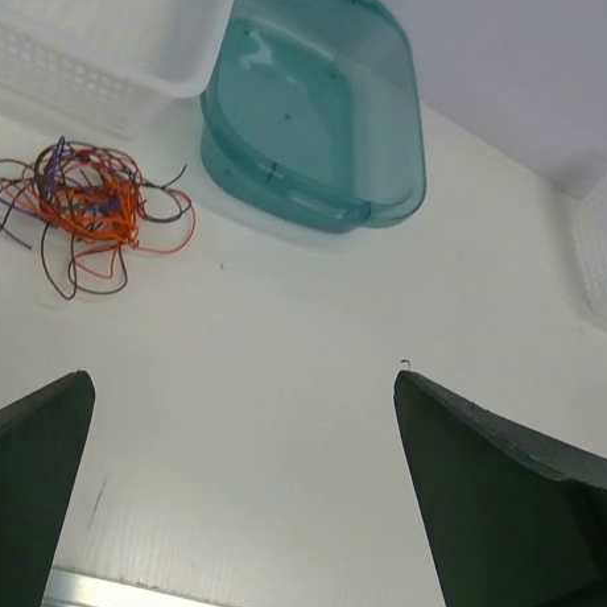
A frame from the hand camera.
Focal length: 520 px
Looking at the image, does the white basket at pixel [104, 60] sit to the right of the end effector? Nope.
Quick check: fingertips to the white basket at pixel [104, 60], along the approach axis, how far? 12.4 inches.
